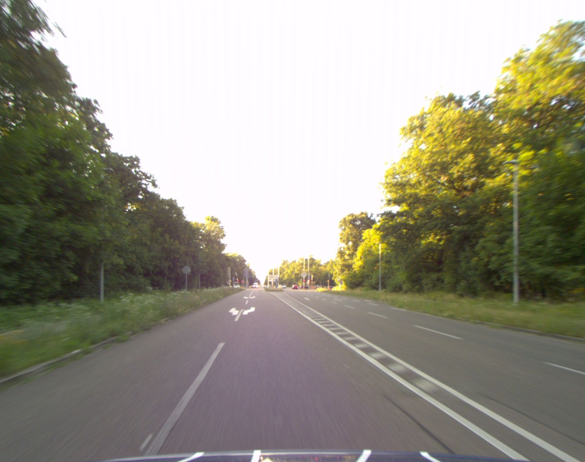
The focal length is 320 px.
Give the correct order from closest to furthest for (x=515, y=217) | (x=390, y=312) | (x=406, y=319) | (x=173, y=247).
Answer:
(x=406, y=319), (x=390, y=312), (x=515, y=217), (x=173, y=247)

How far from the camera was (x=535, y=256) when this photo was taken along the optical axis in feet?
66.1

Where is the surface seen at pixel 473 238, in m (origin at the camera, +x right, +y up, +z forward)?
(16.00, -0.99, 31.45)

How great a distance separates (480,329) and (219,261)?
222 ft

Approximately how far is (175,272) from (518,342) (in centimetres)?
3475

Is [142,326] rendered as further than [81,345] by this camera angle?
Yes

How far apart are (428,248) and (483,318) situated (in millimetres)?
32079

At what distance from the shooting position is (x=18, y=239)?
39.4 feet

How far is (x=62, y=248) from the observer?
47.9 feet

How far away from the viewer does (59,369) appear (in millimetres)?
5822

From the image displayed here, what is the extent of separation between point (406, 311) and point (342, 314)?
6391 mm

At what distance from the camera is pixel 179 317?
50.4ft

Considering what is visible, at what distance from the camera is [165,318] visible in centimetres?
1417

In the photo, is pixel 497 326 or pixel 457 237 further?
pixel 457 237

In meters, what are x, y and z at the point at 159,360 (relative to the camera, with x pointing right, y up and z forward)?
(-3.06, -2.93, 6.74)

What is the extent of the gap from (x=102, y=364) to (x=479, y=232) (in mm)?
26714

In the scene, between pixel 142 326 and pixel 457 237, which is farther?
pixel 457 237

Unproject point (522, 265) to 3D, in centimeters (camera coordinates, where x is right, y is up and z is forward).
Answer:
(1276, -215, 1971)

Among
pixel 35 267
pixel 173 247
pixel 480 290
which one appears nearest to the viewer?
pixel 35 267

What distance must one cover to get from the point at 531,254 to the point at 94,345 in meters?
22.6

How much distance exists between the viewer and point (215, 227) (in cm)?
7685

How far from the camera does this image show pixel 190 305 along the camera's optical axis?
2027 centimetres

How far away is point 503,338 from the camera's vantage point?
1101 cm
